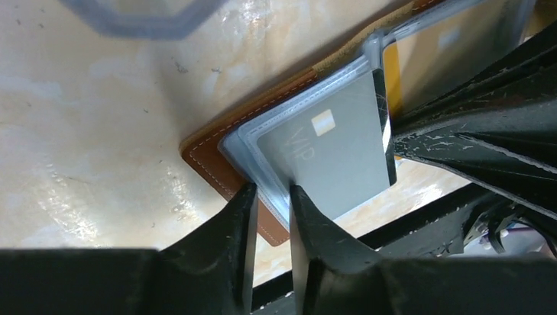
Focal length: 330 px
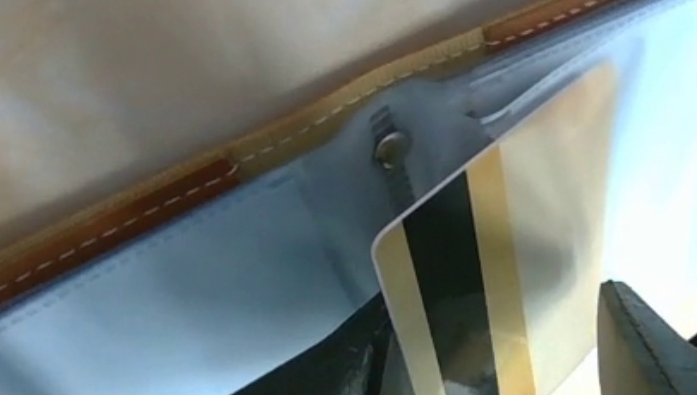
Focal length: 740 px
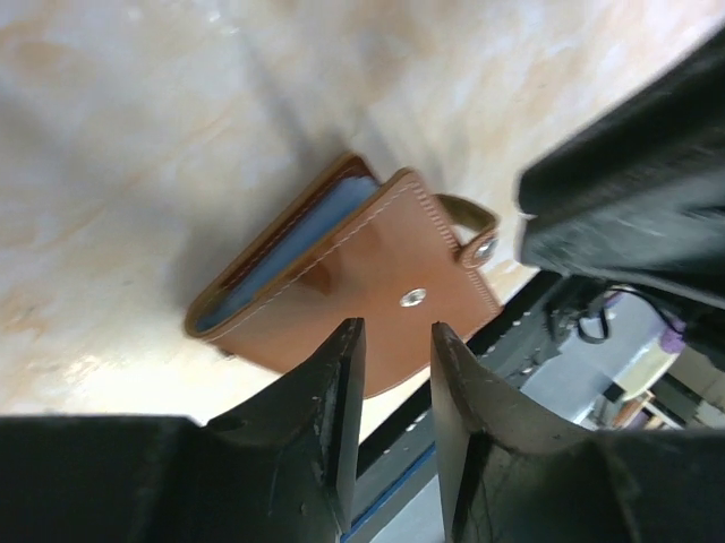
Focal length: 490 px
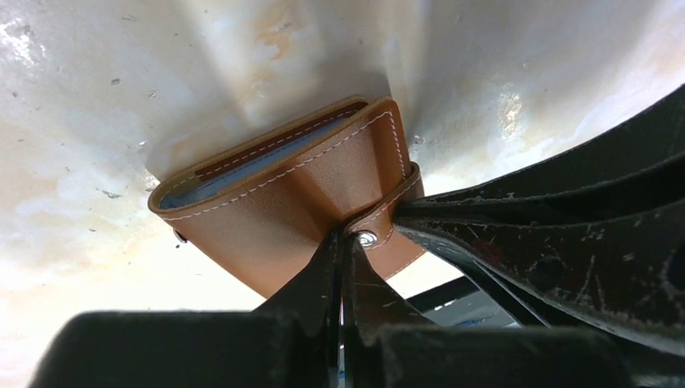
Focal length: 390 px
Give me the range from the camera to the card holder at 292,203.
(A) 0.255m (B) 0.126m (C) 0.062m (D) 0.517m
B
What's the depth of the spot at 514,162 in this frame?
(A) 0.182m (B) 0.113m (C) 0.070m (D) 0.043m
A
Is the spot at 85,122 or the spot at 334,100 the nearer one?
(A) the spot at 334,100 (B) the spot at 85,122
B
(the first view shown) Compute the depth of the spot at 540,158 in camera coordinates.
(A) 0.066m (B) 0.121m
B
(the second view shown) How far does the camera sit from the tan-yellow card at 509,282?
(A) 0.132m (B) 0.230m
A
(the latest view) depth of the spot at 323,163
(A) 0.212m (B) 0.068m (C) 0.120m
C
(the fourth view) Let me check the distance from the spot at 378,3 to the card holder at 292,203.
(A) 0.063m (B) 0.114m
A
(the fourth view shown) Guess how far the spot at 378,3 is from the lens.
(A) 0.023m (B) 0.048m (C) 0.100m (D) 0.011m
C
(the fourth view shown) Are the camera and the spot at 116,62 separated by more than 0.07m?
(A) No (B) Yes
B
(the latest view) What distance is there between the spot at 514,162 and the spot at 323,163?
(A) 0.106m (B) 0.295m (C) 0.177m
A
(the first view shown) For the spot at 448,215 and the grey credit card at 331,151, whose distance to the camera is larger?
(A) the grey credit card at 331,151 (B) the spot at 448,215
B
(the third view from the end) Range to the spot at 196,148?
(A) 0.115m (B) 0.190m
A
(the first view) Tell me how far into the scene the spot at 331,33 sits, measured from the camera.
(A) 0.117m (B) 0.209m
A
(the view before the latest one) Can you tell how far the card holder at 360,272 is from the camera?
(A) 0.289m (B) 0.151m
B
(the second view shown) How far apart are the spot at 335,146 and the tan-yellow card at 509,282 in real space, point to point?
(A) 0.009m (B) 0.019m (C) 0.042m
C
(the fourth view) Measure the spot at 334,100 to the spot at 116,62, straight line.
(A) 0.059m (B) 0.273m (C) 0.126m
A
